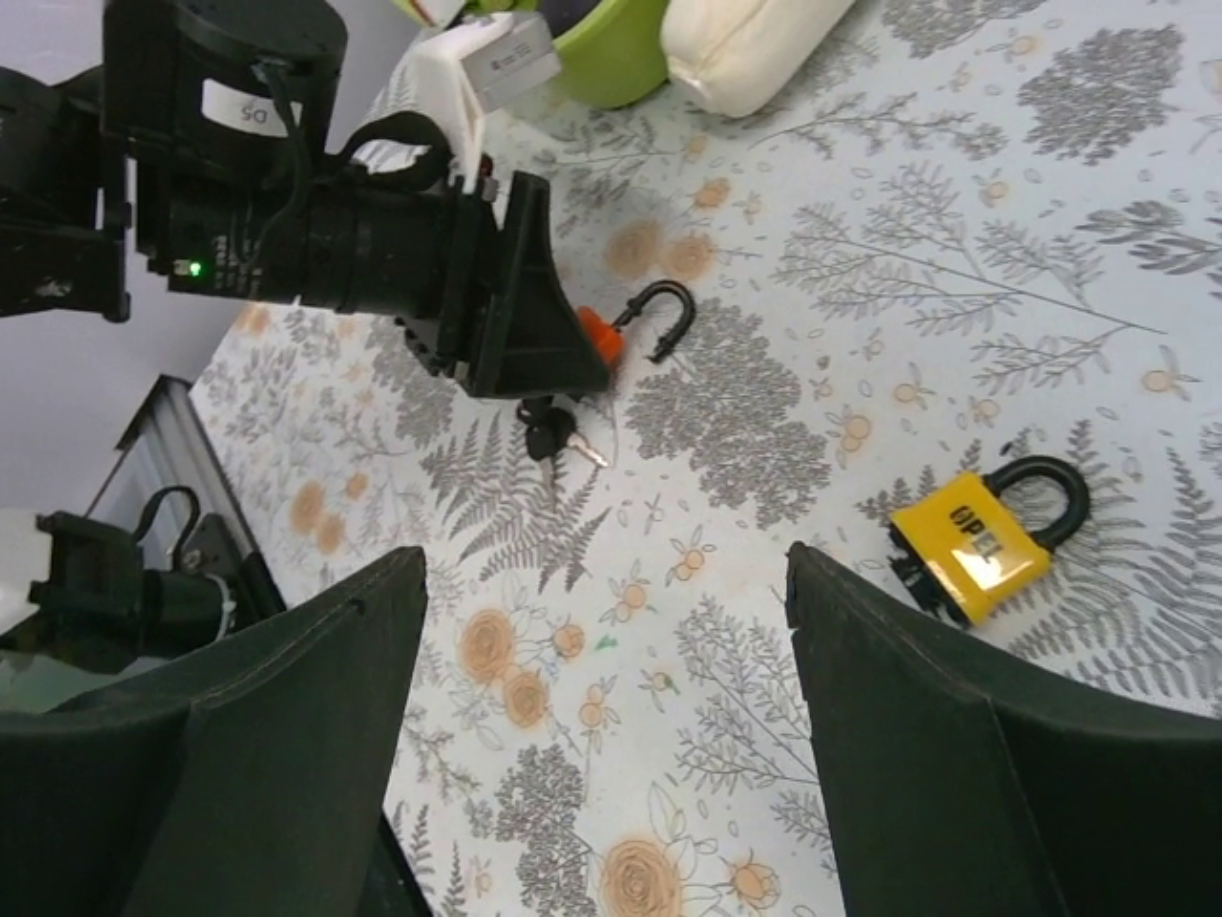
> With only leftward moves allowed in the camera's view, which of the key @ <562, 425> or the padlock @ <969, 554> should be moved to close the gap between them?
The padlock.
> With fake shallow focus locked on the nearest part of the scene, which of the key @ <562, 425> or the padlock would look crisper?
The padlock.
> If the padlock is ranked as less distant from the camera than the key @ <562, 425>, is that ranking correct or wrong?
Correct.
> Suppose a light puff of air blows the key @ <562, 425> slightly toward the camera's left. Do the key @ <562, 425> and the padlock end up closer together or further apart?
Further apart.
